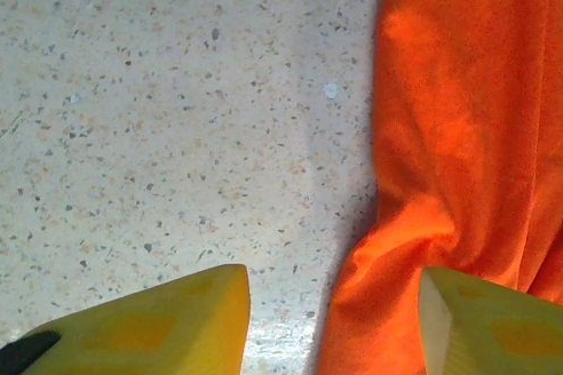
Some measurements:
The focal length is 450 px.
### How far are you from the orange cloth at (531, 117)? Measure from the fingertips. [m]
About 0.207 m straight-line.

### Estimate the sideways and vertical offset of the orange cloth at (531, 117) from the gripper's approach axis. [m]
Move the gripper 0.115 m right and 0.039 m down.

